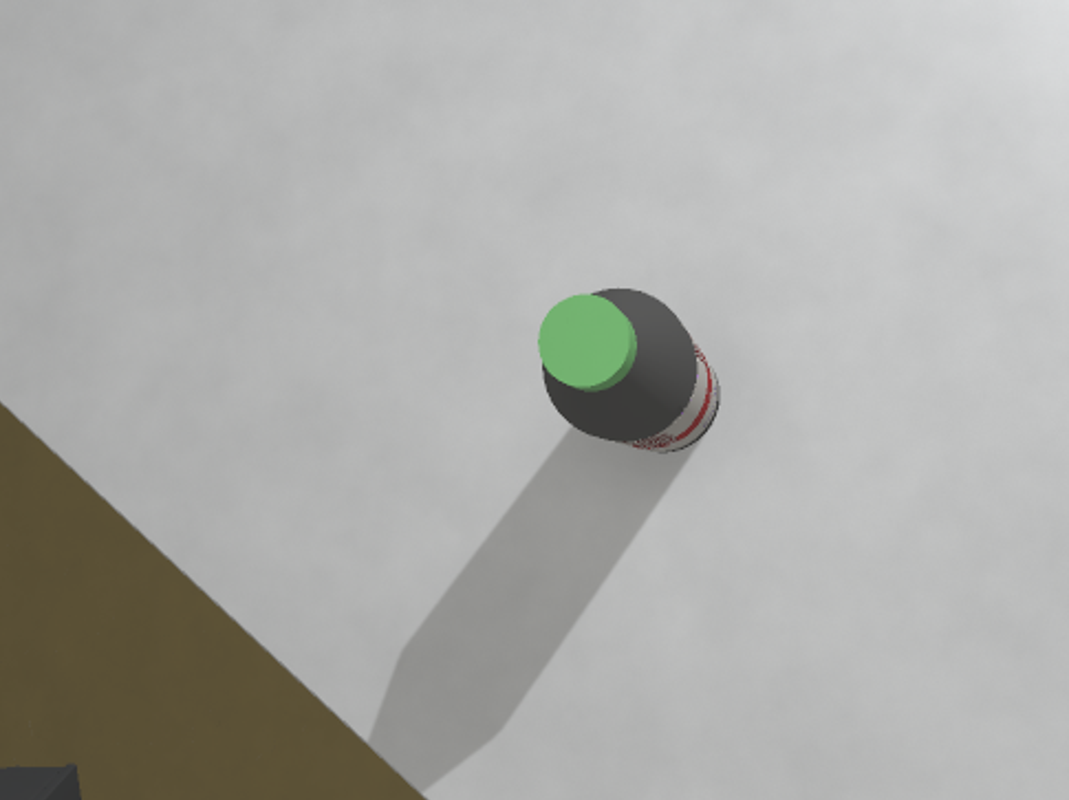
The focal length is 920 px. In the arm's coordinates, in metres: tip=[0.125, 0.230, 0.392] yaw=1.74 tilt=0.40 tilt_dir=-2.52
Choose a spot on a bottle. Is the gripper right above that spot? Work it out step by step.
Bottle: at (649, 382)
Spot straight below the gripper: (759, 550)
Gap right in the picture ≈ -0.034 m
Gap up in the picture ≈ 0.067 m
Picture right, in the arm's axes = (cos(yaw), sin(yaw)) = (cos(1.74), sin(1.74)) = (-0.168, 0.986)
Picture up, in the arm's axes = (-sin(yaw), cos(yaw)) = (-0.986, -0.168)
Move = gap right × picture right + gap up × picture up = -0.034 × (-0.168, 0.986) + 0.067 × (-0.986, -0.168) = (-0.060, -0.045) m
Goal = tip + move = (0.125, 0.230) + (-0.060, -0.045) = (0.065, 0.185) m
Length of the move = √((-0.060)² + (-0.045)²) = 0.075 m
Lined up (within 0.02 m)? 0.075 ≥ 0.02, so no
